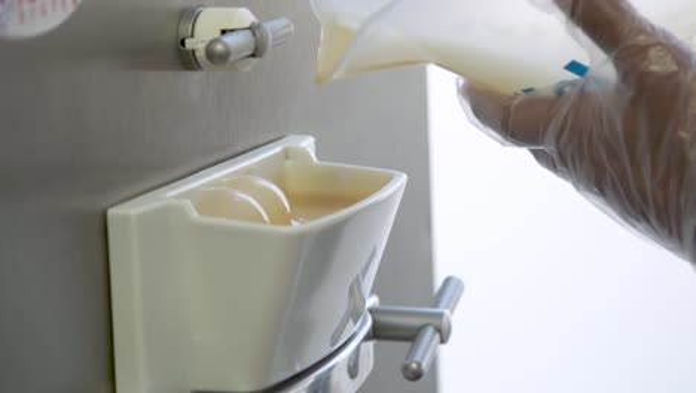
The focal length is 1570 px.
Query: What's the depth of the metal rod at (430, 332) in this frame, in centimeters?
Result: 97.1
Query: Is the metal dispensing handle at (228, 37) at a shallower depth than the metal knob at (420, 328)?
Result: Yes
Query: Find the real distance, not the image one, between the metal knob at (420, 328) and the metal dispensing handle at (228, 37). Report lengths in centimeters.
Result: 25.2
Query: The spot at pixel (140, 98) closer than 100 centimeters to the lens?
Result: Yes
